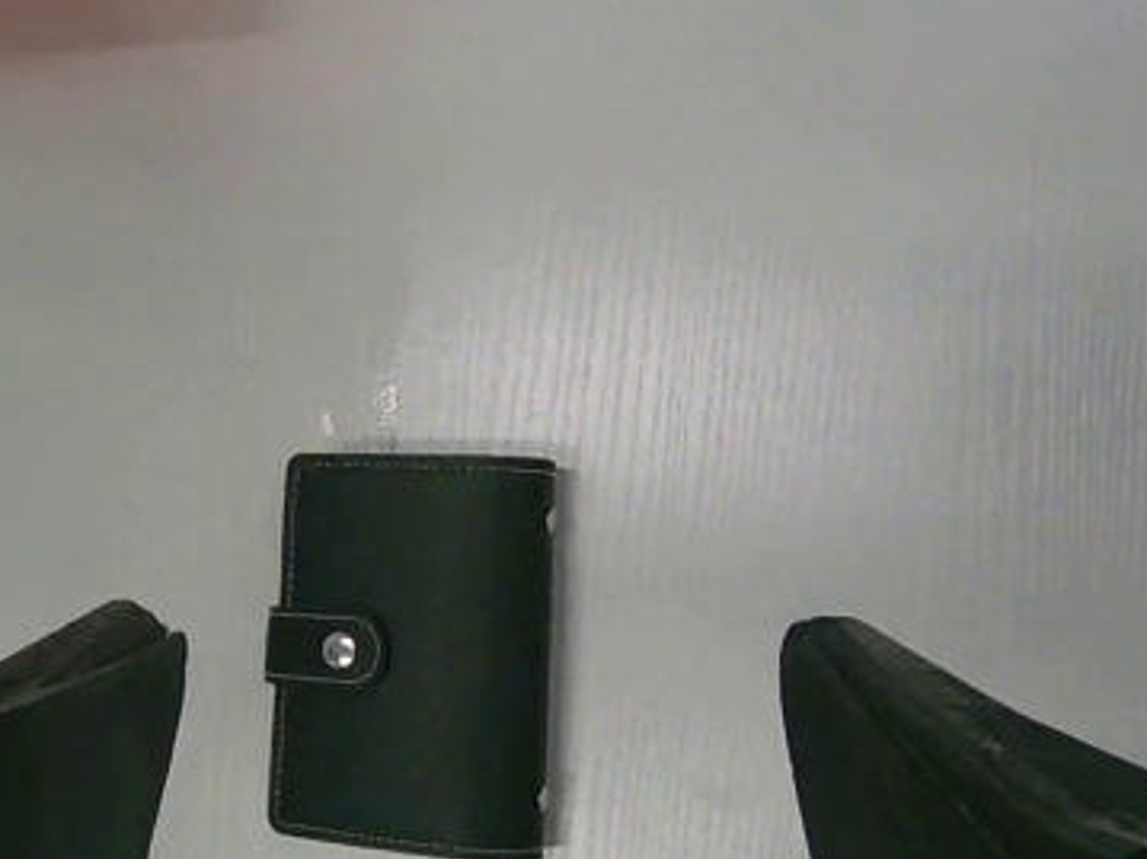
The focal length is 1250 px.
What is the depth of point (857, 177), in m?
0.32
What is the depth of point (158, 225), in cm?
38.3
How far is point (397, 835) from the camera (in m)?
0.32
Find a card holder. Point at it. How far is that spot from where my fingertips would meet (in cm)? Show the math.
Where the fingertips would meet: at (487, 642), depth ≈ 14.9 cm
Card holder: at (410, 643), depth ≈ 32.5 cm
Ahead = object depth - fingertip depth = 32.5 - 14.9 = 17.6 cm
Right of the fingertips ≈ -2.3 cm
Down from the fingertips ≈ 2.2 cm
Total distance = sqrt(ahead^2 + right^2 + down^2) = sqrt(17.6^2 + (-2.3)^2 + 2.2^2) = 17.9 cm
